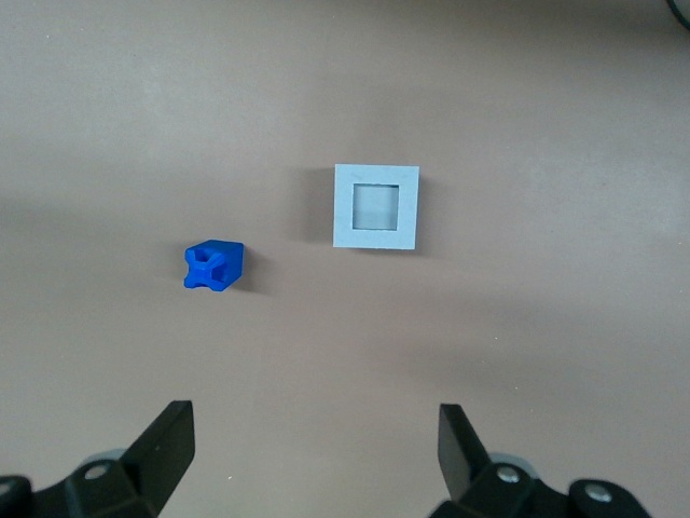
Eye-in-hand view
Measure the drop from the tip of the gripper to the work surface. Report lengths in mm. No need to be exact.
roughly 393 millimetres

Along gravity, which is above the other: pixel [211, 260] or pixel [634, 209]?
pixel [211, 260]

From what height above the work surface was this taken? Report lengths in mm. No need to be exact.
roughly 537 millimetres

